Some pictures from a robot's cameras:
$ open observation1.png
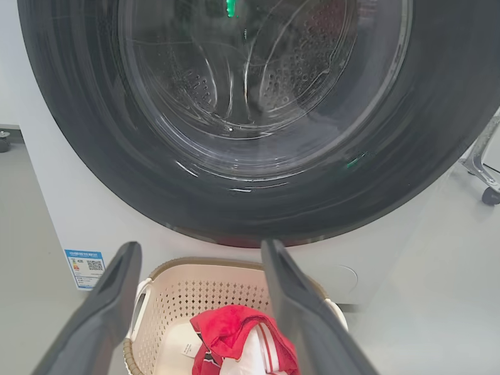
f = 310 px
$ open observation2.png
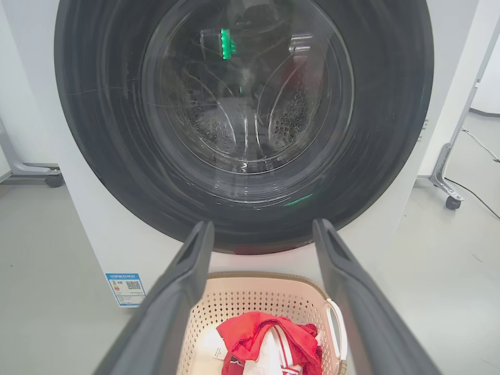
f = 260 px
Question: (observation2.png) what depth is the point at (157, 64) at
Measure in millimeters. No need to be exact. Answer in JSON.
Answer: {"value_mm": 360}

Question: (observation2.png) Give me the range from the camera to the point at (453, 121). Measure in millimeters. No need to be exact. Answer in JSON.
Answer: {"value_mm": 986}

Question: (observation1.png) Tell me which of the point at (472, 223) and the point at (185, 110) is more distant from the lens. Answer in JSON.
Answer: {"value": "point at (472, 223)"}

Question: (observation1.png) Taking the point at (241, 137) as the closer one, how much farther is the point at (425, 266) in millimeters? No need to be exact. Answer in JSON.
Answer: {"value_mm": 429}

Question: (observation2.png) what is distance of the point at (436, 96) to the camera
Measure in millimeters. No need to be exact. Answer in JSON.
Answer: {"value_mm": 363}

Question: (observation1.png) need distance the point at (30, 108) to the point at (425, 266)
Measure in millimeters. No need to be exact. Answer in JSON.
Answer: {"value_mm": 944}

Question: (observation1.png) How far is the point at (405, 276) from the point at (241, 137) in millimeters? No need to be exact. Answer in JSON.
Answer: {"value_mm": 615}

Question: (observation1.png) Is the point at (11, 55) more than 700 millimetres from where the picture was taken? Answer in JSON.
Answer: {"value": false}

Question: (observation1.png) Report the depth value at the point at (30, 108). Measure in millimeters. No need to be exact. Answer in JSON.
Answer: {"value_mm": 373}

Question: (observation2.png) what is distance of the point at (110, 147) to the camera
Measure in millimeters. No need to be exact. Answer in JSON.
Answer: {"value_mm": 381}

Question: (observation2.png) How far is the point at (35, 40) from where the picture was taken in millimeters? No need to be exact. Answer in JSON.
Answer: {"value_mm": 320}

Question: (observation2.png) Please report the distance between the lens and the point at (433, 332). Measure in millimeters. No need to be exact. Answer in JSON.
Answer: {"value_mm": 594}

